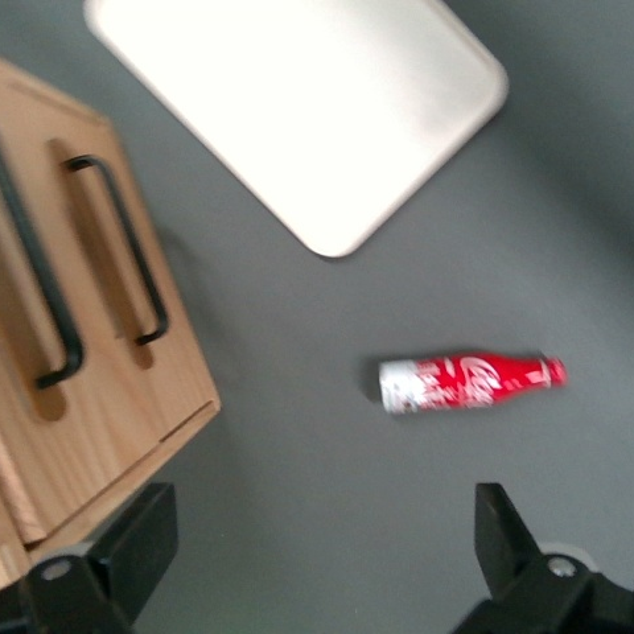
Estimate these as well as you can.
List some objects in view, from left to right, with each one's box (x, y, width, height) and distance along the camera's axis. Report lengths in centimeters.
white rectangular tray: [85, 0, 422, 256]; 53.9 cm
red soda bottle: [379, 353, 189, 60]; 52.0 cm

